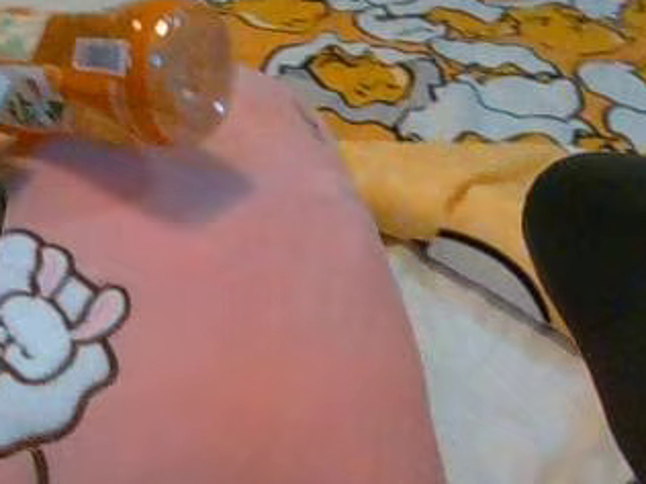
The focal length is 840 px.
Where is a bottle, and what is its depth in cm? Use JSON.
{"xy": [140, 72], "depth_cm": 28.7}
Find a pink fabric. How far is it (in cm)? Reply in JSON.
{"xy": [244, 466], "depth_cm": 24.6}
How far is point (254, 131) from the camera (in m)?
0.388
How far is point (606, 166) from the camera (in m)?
0.093
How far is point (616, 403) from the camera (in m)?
0.087
